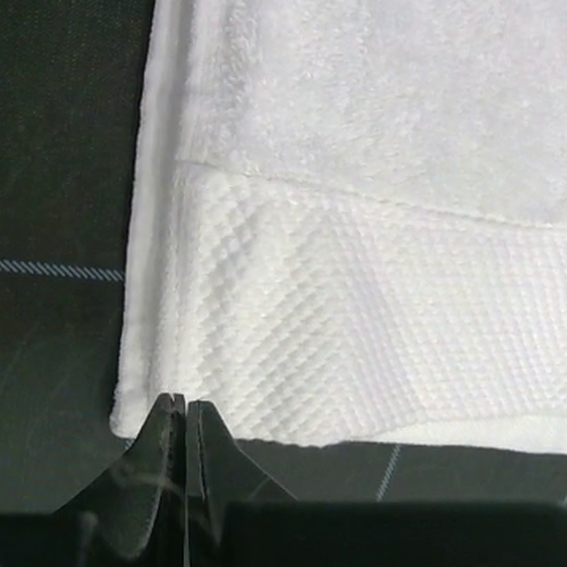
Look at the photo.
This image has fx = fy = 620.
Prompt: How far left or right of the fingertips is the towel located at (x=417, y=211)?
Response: Right by 6.9 cm.

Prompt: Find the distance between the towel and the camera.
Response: 18.7 cm.

